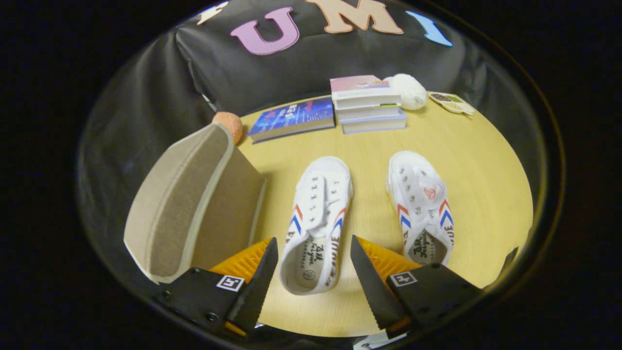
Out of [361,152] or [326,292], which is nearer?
[326,292]

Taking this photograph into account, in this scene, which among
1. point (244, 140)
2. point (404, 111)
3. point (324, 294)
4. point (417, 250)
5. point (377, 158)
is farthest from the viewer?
point (244, 140)

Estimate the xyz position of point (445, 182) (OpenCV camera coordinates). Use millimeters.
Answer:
(243, 3, 221)

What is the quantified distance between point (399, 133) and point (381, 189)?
0.615 ft

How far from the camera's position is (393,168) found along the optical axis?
0.223m

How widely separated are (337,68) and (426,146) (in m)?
0.573

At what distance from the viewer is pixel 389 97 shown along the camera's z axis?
0.977 ft

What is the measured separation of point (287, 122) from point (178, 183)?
0.352 m

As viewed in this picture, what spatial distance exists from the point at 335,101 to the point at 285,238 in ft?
1.134

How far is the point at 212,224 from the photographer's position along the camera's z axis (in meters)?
0.176

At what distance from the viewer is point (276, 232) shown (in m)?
0.259

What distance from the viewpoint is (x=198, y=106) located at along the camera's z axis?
581 mm

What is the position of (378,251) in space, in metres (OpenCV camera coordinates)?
(0.052, 0.065, 0.111)

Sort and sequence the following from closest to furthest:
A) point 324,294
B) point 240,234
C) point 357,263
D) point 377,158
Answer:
point 357,263
point 324,294
point 240,234
point 377,158

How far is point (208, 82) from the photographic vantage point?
0.531 metres

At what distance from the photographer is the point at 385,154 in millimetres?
300

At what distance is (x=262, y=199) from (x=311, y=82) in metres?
0.658

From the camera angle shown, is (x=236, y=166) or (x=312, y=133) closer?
(x=236, y=166)

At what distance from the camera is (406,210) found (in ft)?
0.586

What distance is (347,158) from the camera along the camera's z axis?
32.0cm

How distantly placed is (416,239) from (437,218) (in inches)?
1.61

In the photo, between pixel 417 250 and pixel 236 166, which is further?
pixel 236 166

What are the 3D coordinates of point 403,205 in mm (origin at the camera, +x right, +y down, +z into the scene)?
(118, 37, 186)
